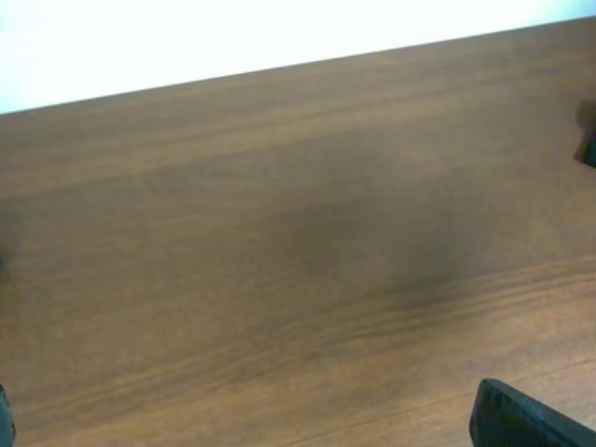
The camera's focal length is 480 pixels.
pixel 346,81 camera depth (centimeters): 67
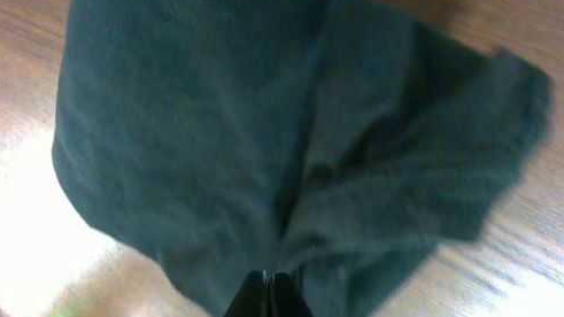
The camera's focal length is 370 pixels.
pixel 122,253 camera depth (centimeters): 29
